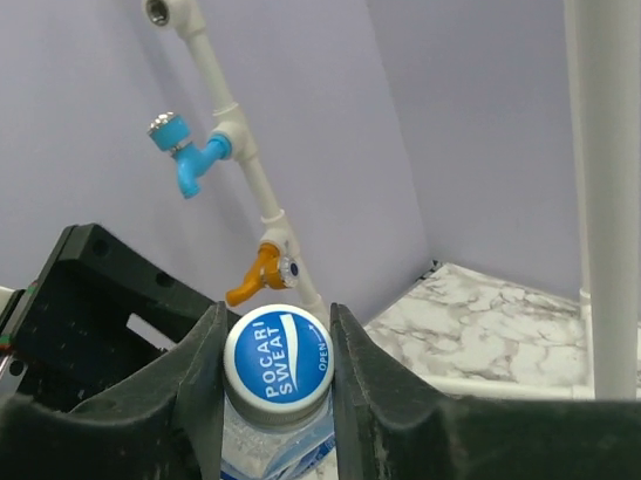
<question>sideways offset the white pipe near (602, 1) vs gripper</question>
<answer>right: 13.8 centimetres</answer>
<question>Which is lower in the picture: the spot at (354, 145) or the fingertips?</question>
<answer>the fingertips</answer>
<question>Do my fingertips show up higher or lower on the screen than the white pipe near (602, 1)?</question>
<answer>lower</answer>
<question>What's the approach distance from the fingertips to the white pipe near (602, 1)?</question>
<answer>13.3 centimetres</answer>
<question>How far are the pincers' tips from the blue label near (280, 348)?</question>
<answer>3.1 centimetres</answer>
